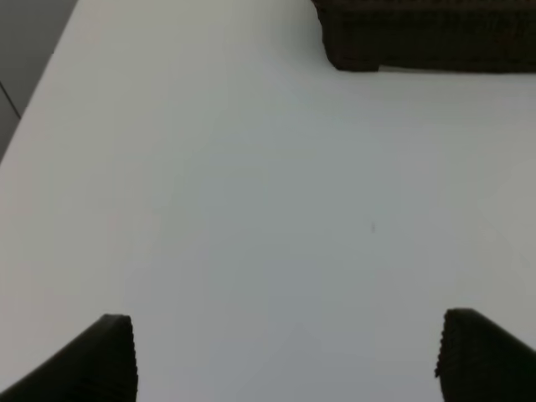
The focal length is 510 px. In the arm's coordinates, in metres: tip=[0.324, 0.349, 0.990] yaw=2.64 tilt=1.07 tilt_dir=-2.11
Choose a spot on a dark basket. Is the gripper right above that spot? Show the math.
Dark basket: at (458, 35)
Where the gripper would land: below the image
Error right in the image: about 0.160 m
Error up in the image: about 0.311 m
Image right, in the arm's axes = (cos(yaw), sin(yaw)) = (cos(2.64), sin(2.64)) = (-0.877, 0.481)
Image up, in the arm's axes = (-sin(yaw), cos(yaw)) = (-0.481, -0.877)
Move = error right * image right + error up * image up = 0.160 * (-0.877, 0.481) + 0.311 * (-0.481, -0.877) = (-0.290, -0.196) m
Goal = tip + move = (0.324, 0.349) + (-0.290, -0.196) = (0.034, 0.153) m
Length of the move = sqrt((-0.290)^2 + (-0.196)^2) = 0.350 m
Lined up (within 0.02 m)? 0.350 >= 0.02, so no
